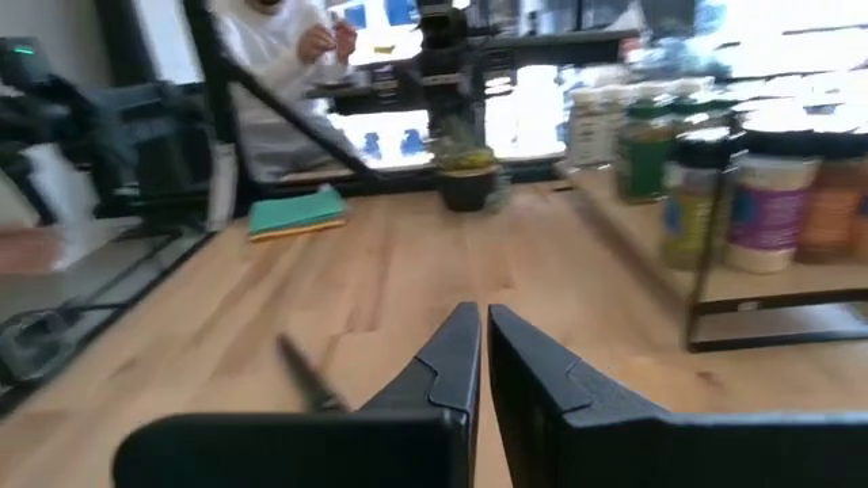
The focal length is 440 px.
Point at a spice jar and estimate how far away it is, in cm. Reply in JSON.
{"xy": [836, 189], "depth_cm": 31.7}
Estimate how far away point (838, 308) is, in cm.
34.5
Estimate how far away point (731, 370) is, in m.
0.30
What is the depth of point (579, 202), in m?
0.59
